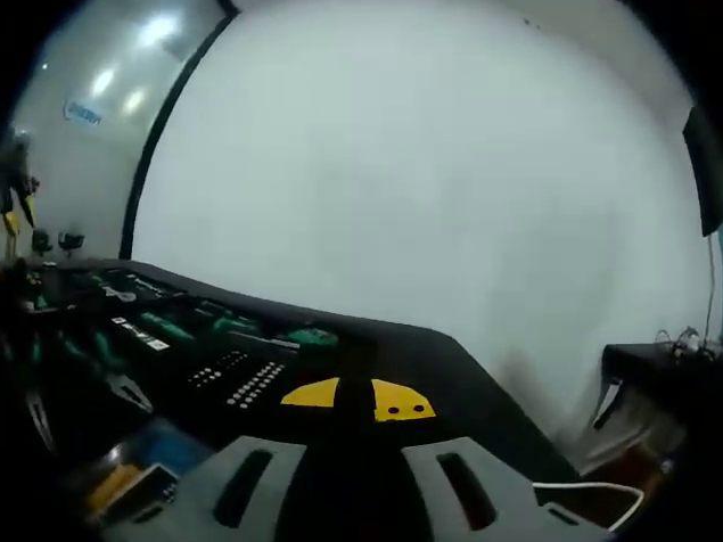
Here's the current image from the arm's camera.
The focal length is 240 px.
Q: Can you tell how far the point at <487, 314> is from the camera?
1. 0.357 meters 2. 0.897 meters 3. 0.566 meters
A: 3.
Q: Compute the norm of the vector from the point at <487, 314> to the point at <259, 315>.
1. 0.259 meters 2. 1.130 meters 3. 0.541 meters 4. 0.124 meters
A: 3.
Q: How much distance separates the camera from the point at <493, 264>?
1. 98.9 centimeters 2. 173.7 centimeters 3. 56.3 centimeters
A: 3.
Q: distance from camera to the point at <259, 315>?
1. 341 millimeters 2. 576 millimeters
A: 1.
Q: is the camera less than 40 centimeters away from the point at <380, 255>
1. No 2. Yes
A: 1.
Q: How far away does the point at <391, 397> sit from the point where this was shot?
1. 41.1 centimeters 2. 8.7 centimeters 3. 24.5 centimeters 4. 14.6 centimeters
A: 2.
